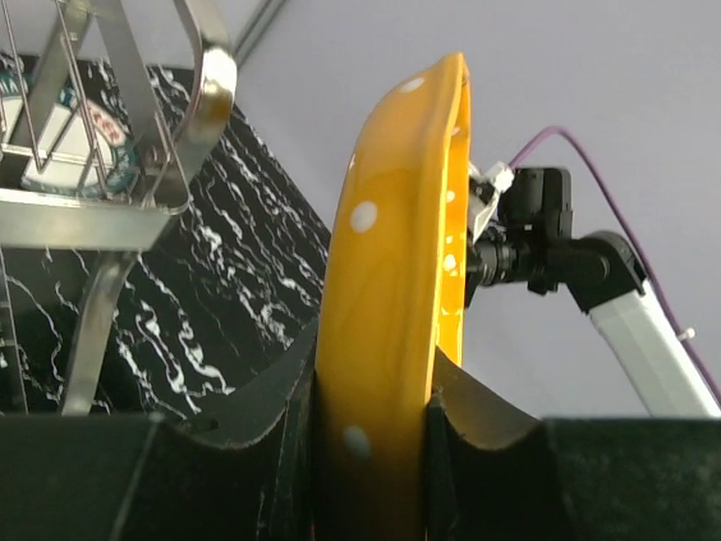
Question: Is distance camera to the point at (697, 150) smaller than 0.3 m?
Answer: nope

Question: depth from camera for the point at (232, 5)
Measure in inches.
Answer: 34.7

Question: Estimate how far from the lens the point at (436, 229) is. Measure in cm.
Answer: 9.6

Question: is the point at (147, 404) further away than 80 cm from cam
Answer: nope

